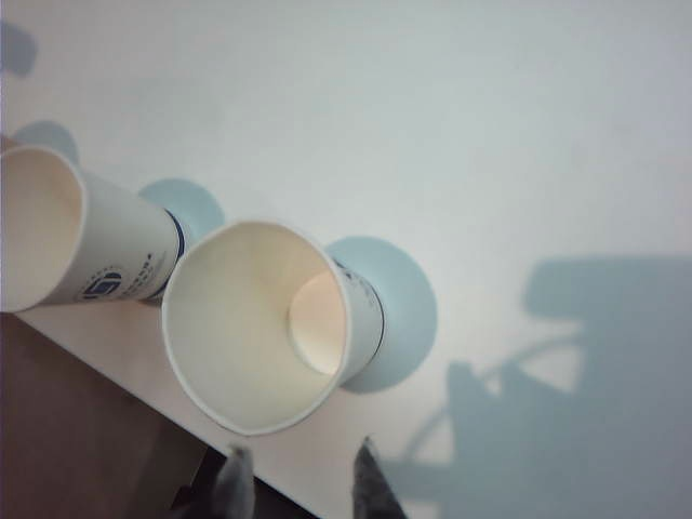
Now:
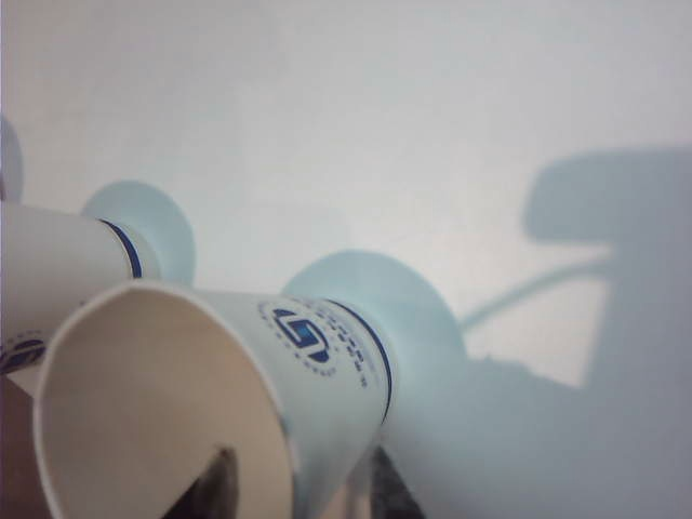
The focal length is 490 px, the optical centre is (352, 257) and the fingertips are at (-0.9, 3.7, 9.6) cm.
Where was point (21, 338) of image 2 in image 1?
[109, 270]
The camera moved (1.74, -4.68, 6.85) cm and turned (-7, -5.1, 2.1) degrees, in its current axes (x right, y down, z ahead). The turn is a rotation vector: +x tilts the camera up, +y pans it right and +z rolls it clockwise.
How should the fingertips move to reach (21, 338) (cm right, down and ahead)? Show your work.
Match in image 1: (109, 270)
Lens distortion: small
Corrected for the turn = (109, 270) rotated by (7, 5.1, -2.1) degrees = (160, 218)
Disparity in x = 160 - 21 = 139 px
Pixels from centre = 160 - 352 = -192 px
Depth = (focal length * move right - pixels from centre * move ahead) / disparity = (490 * 1.74 - (-192) * 6.85) / 139 = (852.6 - (-1315.2)) / 139 = 2167.8 / 139 = 15.6 cm
Right of the camera = (x - centre x) * depth / focal length = (21 - 352) * 15.6 / 490 = -10.5 cm
Down from the camera = (y - centre y) * depth / focal length = (338 - 257) * 15.6 / 490 = 2.6 cm
Offset = (right, down, depth) - fingertips = (-10.5, 2.6, 15.6) - (-0.9, 3.7, 9.6) = (-9.6, -1.1, 6.0) cm
Would the fingertips close on that exact spot? no
